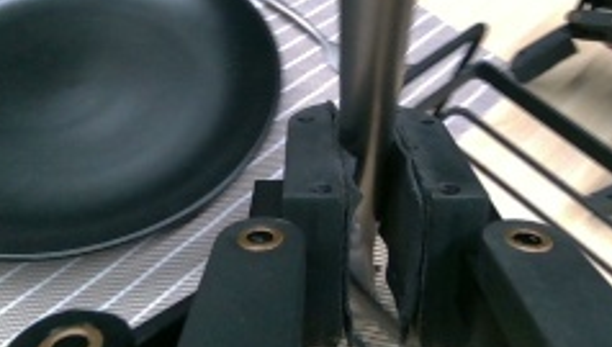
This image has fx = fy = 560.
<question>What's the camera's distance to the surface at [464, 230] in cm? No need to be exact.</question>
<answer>Approximately 8 cm.</answer>
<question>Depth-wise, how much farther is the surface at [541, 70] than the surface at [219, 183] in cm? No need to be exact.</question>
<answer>Approximately 9 cm.</answer>
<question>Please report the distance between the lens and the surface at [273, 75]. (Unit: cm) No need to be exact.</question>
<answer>Approximately 28 cm.</answer>
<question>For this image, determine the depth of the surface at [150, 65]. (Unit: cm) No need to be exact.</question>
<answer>Approximately 30 cm.</answer>
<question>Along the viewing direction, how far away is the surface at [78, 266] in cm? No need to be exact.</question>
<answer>Approximately 24 cm.</answer>
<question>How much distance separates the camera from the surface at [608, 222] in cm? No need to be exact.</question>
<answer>Approximately 28 cm.</answer>
